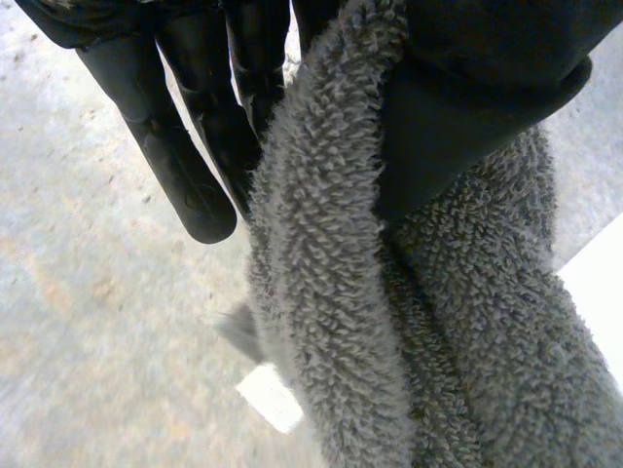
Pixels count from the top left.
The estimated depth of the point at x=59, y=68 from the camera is 57.6 cm.
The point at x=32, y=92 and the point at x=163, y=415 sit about 50.7 cm from each other.
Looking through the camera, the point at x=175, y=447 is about 51.4 cm away.
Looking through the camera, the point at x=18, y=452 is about 47.9 cm away.
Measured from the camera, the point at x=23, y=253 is 52.1 cm away.
